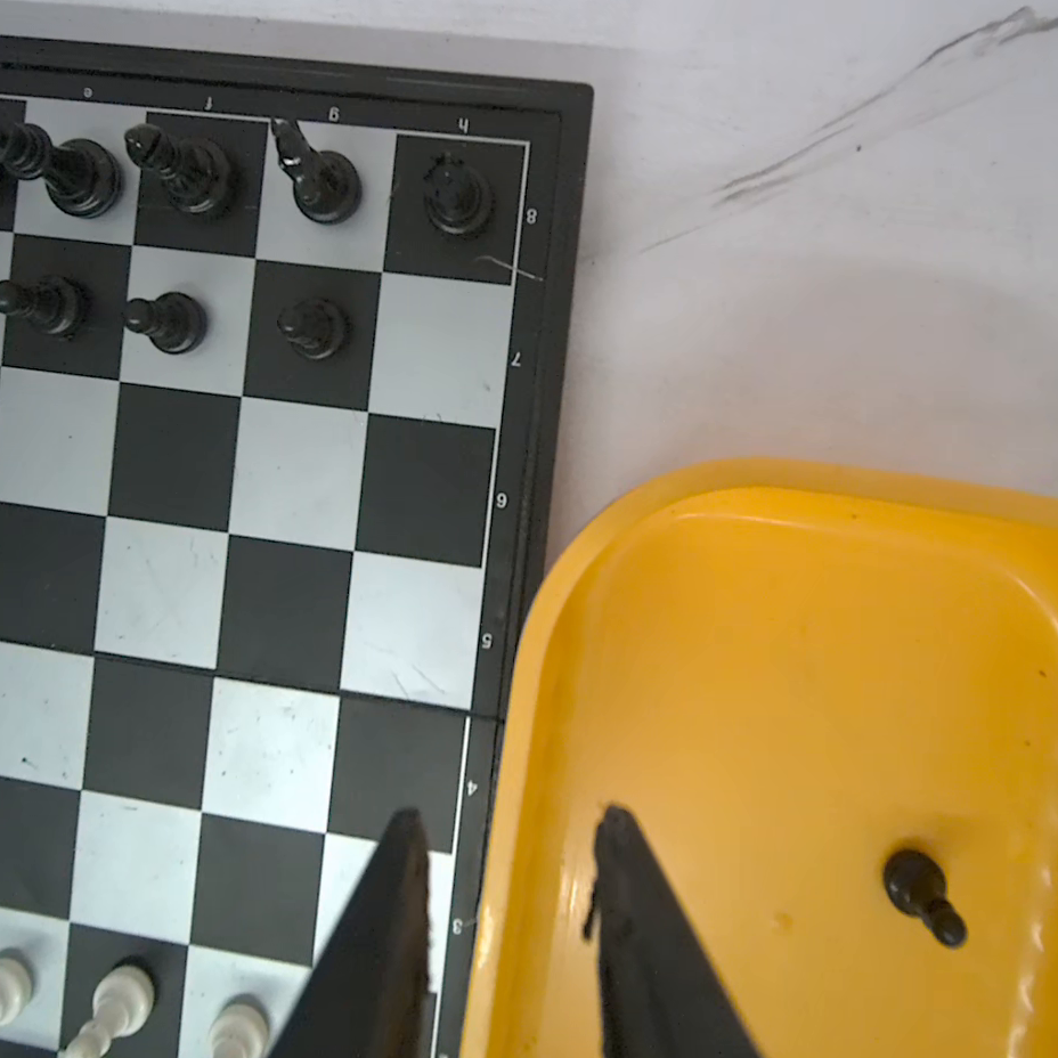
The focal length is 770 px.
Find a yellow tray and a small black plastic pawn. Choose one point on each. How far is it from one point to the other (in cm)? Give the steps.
Yellow tray: pixel (832, 664), depth ≈ 21.2 cm
Small black plastic pawn: pixel (171, 317), depth ≈ 20.3 cm
Difference in the image plane ≈ 20.0 cm
Depth difference = 21.2 - 20.3 = 0.9 cm
Straight-line distance = sqrt(difference in the image plane^2 + depth difference^2) = sqrt(20.0^2 + 0.9^2) = 20.0 cm
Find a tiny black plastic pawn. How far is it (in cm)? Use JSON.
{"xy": [916, 882], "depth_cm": 20.3}
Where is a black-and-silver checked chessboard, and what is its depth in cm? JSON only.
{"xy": [3, 635], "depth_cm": 21.8}
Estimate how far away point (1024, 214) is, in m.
0.21
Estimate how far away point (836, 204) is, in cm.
21.5
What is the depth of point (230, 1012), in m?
0.21
